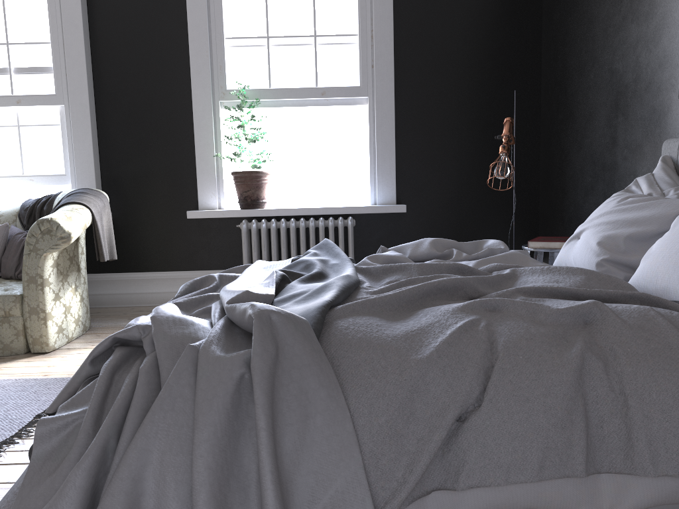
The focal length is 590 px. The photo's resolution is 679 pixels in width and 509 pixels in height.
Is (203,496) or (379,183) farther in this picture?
(379,183)

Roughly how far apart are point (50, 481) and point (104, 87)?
4.80 m

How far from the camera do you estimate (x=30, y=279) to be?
3.99 m

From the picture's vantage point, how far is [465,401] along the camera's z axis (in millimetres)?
1546

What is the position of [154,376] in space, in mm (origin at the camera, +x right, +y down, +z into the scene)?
(-491, 292, 1562)

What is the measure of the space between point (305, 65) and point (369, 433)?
4.51m

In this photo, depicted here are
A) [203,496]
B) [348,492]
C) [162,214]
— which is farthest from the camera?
[162,214]

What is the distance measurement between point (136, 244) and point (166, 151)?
0.93m

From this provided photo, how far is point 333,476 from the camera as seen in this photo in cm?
144

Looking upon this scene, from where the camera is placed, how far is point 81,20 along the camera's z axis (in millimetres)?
5235

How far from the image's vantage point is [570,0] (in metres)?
4.79

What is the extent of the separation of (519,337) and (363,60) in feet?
13.8

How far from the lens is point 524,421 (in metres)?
1.51

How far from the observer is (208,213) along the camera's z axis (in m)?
5.32

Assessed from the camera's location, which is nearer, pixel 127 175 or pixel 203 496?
pixel 203 496

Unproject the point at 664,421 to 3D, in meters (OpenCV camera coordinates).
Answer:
(0.83, 0.40, 1.49)

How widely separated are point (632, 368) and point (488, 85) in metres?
4.43

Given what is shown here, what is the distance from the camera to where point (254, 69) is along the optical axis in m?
5.37

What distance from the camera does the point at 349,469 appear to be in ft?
4.75

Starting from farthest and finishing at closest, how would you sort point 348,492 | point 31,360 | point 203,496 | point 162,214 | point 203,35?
point 162,214, point 203,35, point 31,360, point 348,492, point 203,496

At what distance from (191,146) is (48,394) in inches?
117

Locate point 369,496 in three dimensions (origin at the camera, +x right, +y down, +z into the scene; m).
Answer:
(0.07, 0.57, 1.45)
